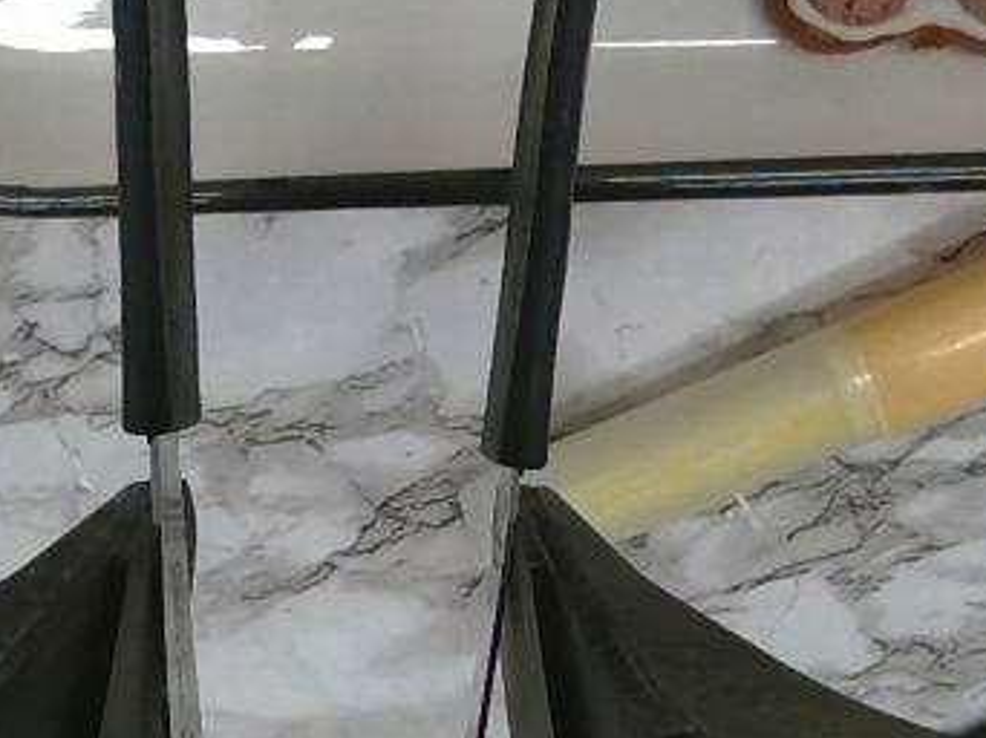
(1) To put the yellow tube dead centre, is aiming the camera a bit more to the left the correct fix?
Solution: no
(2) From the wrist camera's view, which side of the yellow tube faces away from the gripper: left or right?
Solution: right
